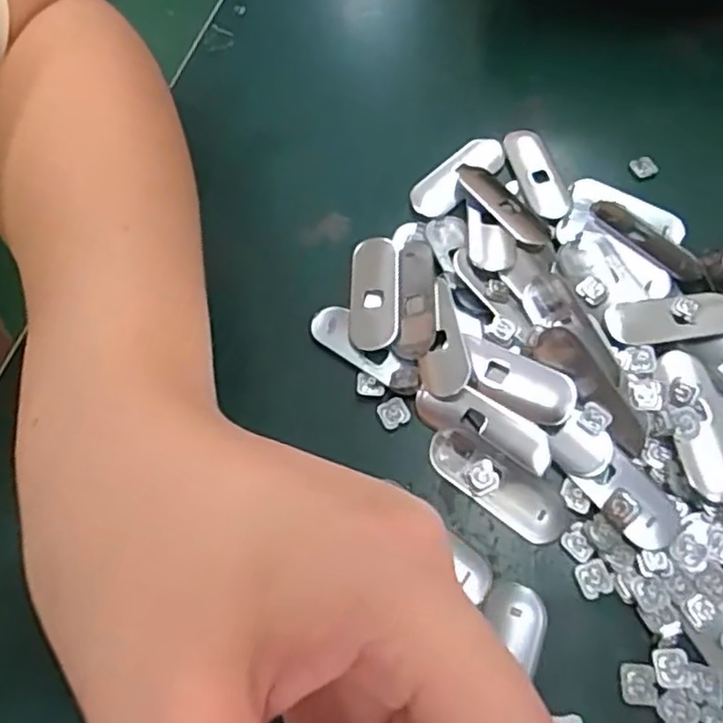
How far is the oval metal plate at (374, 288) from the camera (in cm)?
26.8
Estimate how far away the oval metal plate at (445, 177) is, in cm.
29.7
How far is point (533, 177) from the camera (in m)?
0.29
